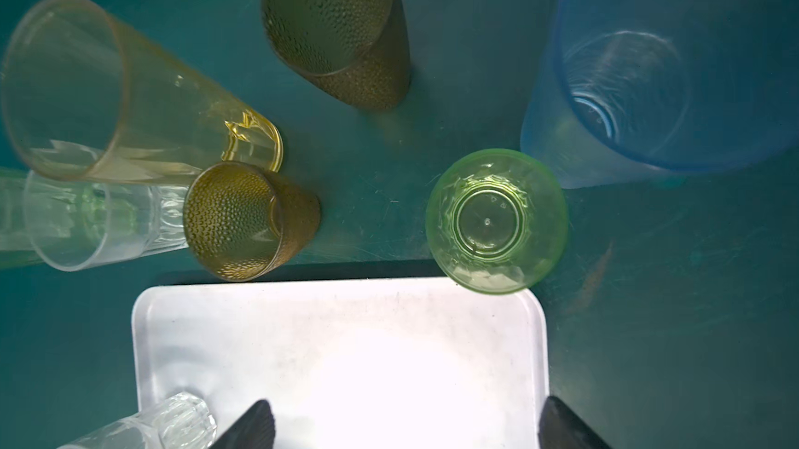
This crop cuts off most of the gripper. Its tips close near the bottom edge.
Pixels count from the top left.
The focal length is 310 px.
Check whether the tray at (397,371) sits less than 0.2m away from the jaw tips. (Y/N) Y
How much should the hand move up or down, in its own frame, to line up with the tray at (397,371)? 0.116m down
